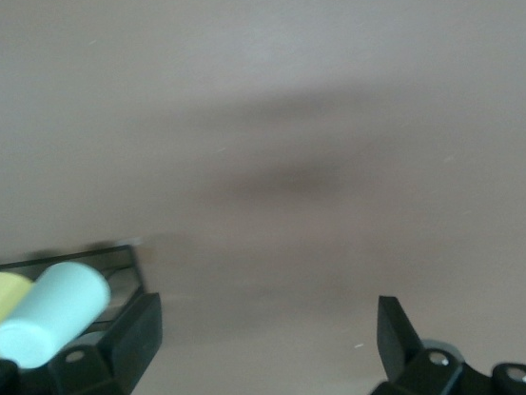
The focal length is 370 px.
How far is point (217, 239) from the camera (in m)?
0.490
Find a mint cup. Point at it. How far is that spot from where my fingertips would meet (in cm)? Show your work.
Where the fingertips would meet: pixel (273, 303), depth ~ 16.4 cm
Mint cup: pixel (53, 310), depth ~ 35.7 cm
Forward = object depth - fingertip depth = 35.7 - 16.4 = 19.3 cm
Right of the fingertips ~ -22.8 cm
Down from the fingertips ~ 7.8 cm
Straight-line distance = sqrt(forward**2 + right**2 + down**2) = sqrt(19.3**2 + (-22.8)**2 + 7.8**2) = 30.9 cm
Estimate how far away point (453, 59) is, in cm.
43.4
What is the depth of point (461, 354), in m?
0.547
